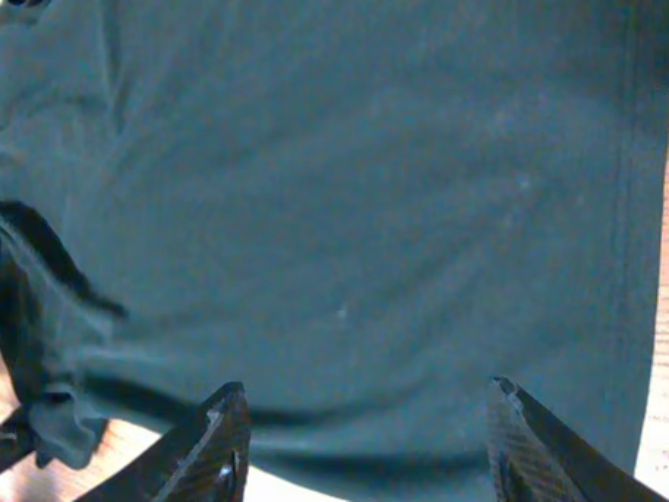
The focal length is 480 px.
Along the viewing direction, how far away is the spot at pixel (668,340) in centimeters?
Somewhere near 20.8 centimetres.

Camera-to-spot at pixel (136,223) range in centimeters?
That's 39.5 centimetres.

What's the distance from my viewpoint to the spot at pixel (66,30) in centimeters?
Estimated at 42.9 centimetres.

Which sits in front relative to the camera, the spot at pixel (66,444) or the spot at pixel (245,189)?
The spot at pixel (245,189), it seems.

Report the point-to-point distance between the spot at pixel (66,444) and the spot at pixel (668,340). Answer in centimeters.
Close to 48.0 centimetres.

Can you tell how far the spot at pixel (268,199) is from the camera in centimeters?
The spot at pixel (268,199) sits about 32.3 centimetres away.

